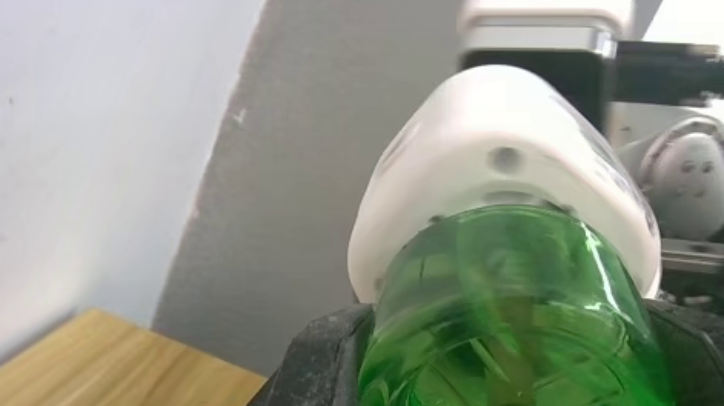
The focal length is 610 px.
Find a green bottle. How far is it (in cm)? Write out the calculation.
Pixel: (515, 397)
Endpoints: (362, 402), (648, 330)
Size in the image = sqrt((648 - 362)^2 + (402 - 330)^2) = 295 px
True size ≈ 3.9 cm
Distance = focal length * true size / size in the image = 610 * 3.9 / 295 = 8.1 cm
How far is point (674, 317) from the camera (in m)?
0.09
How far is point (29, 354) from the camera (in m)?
0.43
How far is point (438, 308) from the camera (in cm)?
7.6
